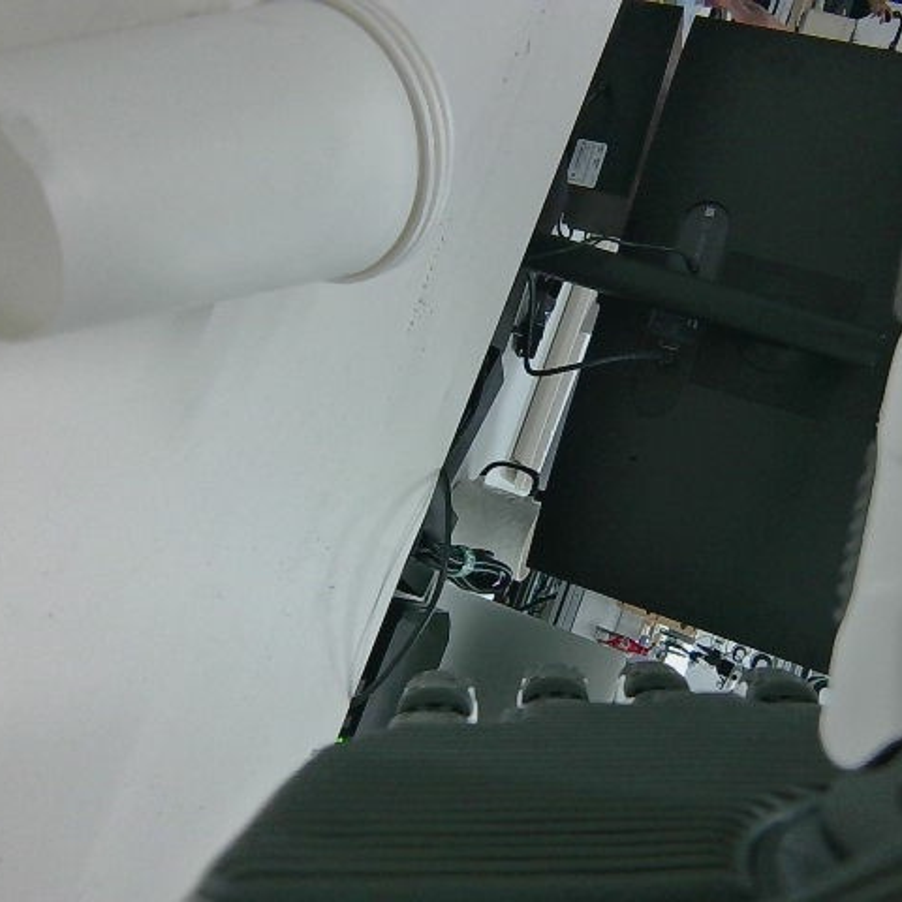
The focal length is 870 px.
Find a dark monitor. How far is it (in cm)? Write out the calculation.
Position in the image: (698, 506)
Endpoints: (677, 619), (800, 36)
Span in the image = sqrt((800 - 677)**2 + (619 - 36)**2) = 596 px
Actual span ~ 52.8 cm
Depth = focal length * actual span / span in the image = 870 * 52.8 / 596 = 77.1 cm
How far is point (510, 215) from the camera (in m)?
0.542
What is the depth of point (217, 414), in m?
0.315
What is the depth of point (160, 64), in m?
0.200
